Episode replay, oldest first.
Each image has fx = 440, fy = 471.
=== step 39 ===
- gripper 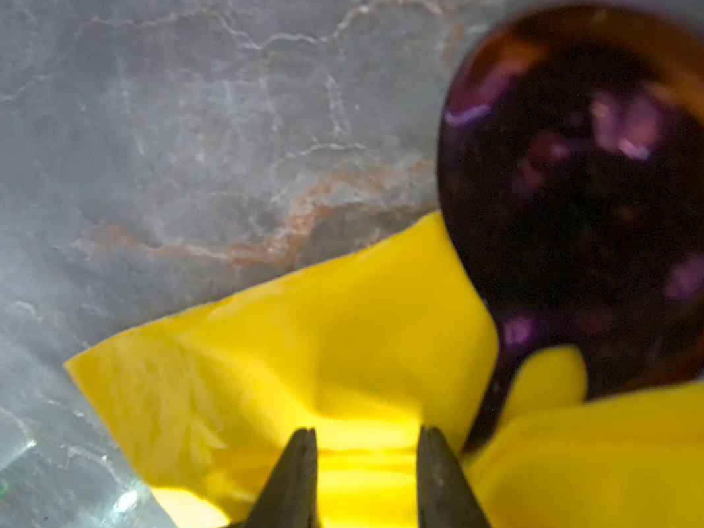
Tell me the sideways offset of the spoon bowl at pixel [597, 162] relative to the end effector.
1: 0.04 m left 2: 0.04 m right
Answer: 2
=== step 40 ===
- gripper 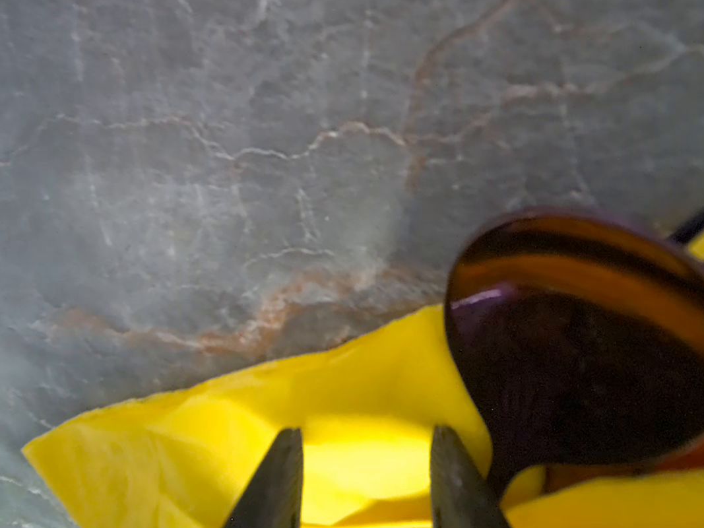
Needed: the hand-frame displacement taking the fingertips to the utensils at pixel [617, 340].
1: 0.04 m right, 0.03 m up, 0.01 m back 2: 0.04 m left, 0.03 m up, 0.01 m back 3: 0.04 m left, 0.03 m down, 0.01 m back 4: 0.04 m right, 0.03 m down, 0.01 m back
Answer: 1
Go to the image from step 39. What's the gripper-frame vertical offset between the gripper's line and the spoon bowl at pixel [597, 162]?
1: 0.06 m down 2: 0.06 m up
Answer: 2
